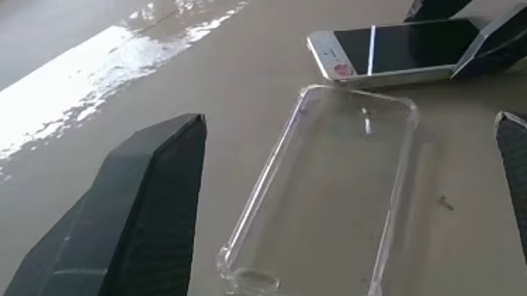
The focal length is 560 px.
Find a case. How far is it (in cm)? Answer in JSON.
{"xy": [305, 253], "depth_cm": 21.3}
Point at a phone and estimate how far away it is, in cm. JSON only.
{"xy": [371, 56], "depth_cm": 29.8}
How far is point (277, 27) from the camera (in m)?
0.339
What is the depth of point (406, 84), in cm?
29.5
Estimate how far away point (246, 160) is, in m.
0.251
